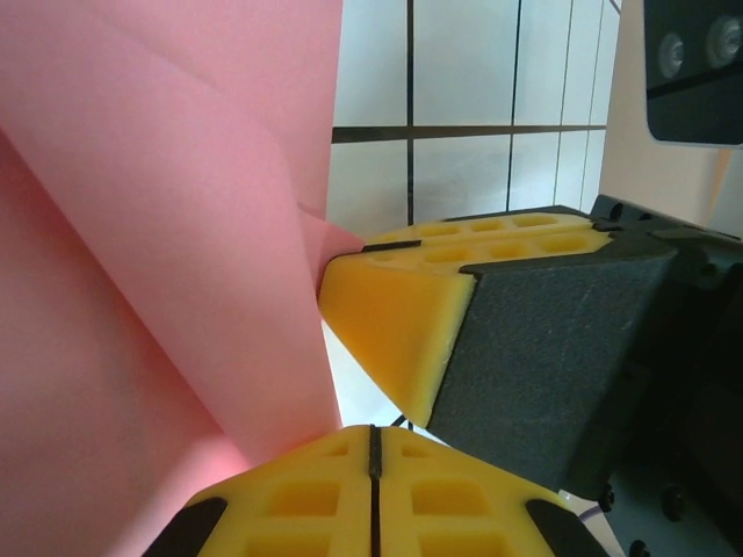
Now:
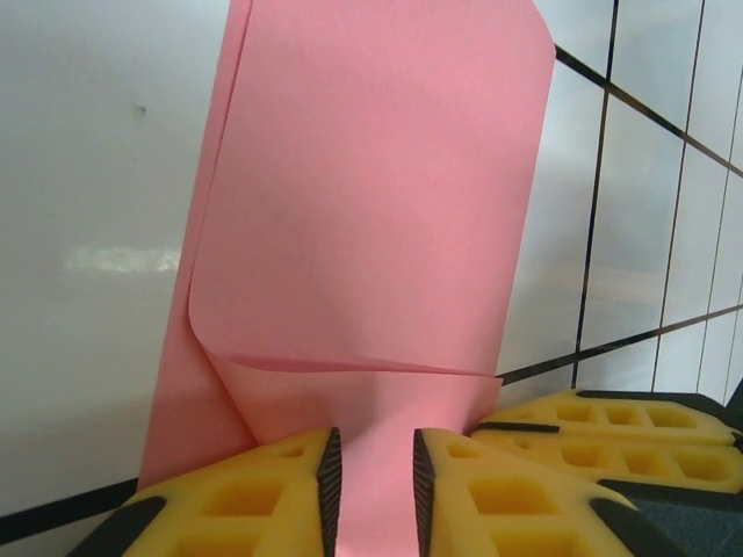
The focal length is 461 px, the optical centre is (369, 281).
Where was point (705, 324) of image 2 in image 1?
[558, 136]
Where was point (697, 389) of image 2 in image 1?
[553, 205]
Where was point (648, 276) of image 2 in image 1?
[493, 55]
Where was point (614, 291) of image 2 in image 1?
[452, 60]
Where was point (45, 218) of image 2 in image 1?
out of view
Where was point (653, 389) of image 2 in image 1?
[509, 195]
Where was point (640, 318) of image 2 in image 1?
[487, 106]
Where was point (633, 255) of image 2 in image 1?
[472, 20]
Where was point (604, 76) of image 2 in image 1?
out of view
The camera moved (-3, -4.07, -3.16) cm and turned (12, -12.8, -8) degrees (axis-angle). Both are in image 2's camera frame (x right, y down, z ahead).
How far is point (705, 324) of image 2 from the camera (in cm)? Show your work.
In image 1: (558, 136)
Lens distortion: small
With the camera's turn undone = (558, 136) rotated by (-12, 12.8, 8) degrees = (696, 262)
Disparity in y = 262 - 324 = -62 px
Pixels from centre = 262 - 281 = -19 px
Depth = (focal length × move down - pixels from centre × move ahead) / disparity = (461 × (-4.07) - (-19) × (-3.16)) / (-62) = (-1876.27 - 60.04) / (-62) = -1936.31 / (-62) = 31.2 cm
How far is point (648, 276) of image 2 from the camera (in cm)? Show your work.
In image 1: (493, 55)
Lens distortion: small
With the camera's turn undone = (493, 55) rotated by (-12, 12.8, 8) degrees = (623, 176)
Disparity in y = 176 - 276 = -100 px
Pixels from centre = 176 - 281 = -105 px
Depth = (focal length × move down - pixels from centre × move ahead) / disparity = (461 × (-4.07) - (-105) × (-3.16)) / (-100) = (-1876.27 - 331.8) / (-100) = -2208.07 / (-100) = 22.1 cm
